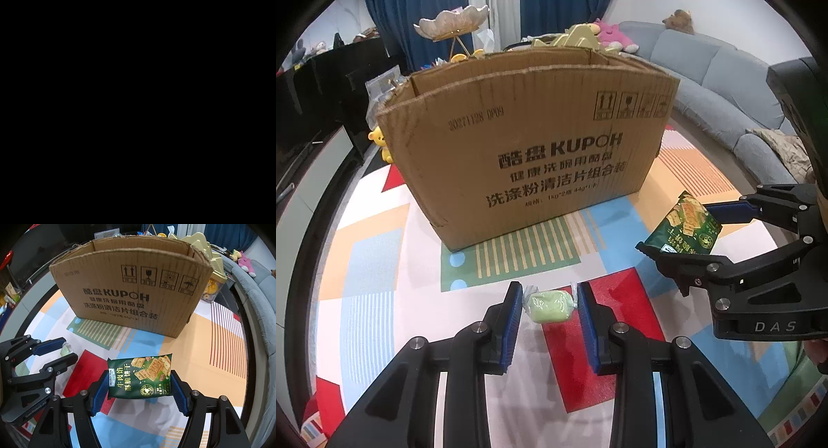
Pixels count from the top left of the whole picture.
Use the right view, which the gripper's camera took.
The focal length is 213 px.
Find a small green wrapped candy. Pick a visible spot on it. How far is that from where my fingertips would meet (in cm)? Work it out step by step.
Where the fingertips would meet: pixel (548, 289), depth ≈ 13.1 cm
Small green wrapped candy: pixel (550, 306), depth ≈ 11.3 cm
Ahead = object depth - fingertip depth = 11.3 - 13.1 = -1.8 cm
Right of the fingertips ≈ 0.1 cm
Down from the fingertips ≈ 0.5 cm
Straight-line distance = sqrt(ahead^2 + right^2 + down^2) = sqrt((-1.8)^2 + 0.1^2 + 0.5^2) = 1.9 cm
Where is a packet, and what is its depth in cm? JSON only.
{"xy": [686, 226], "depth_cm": 14.0}
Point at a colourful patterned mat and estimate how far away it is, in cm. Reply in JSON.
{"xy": [379, 262], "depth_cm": 19.1}
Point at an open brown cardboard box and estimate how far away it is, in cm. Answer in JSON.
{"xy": [530, 151], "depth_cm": 13.9}
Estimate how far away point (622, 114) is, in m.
0.14
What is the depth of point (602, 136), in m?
0.15
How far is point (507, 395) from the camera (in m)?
0.12
